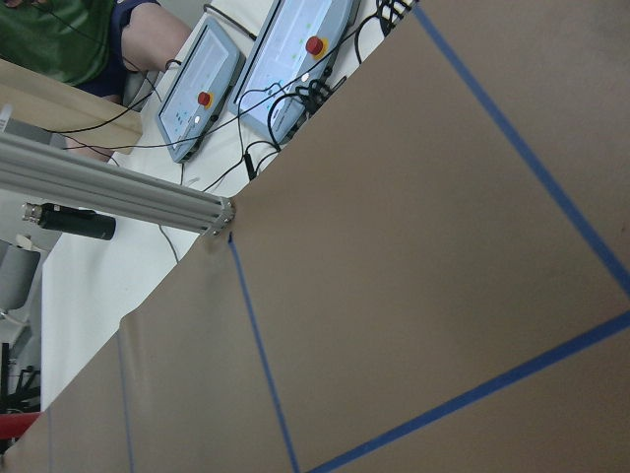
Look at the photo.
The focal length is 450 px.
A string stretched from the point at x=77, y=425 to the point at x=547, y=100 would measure 106.4 centimetres.
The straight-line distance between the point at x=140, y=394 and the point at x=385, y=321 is 54.5 centimetres.
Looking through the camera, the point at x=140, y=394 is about 80.6 centimetres away.
